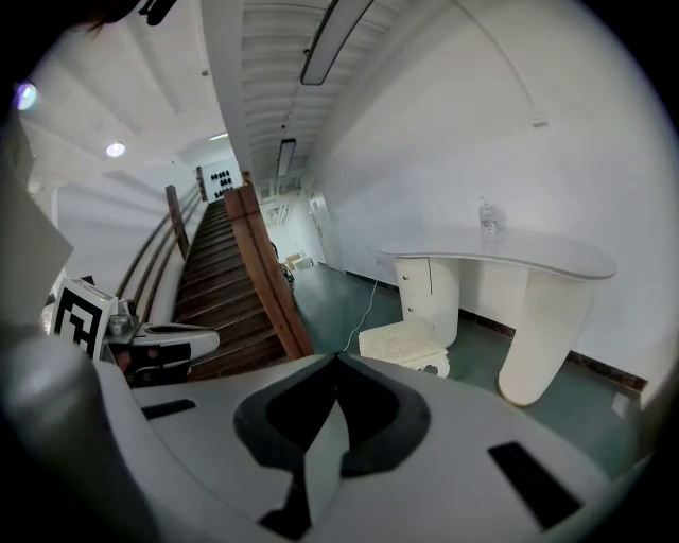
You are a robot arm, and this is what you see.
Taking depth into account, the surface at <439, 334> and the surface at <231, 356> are one thousand five hundred seventeen millimetres apart.
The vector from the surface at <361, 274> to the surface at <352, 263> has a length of two hundred thirty-four millimetres.
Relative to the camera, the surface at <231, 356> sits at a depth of one thousand thirty-eight millimetres.
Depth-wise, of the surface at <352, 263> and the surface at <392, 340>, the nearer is the surface at <392, 340>.
